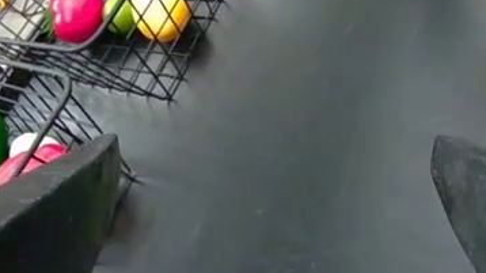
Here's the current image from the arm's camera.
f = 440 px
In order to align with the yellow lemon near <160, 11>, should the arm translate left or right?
left
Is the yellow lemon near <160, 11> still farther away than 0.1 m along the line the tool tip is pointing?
yes
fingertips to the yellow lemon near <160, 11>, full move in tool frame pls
0.089 m to the left, 0.033 m down, 0.334 m forward
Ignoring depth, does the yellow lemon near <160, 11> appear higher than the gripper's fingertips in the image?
yes
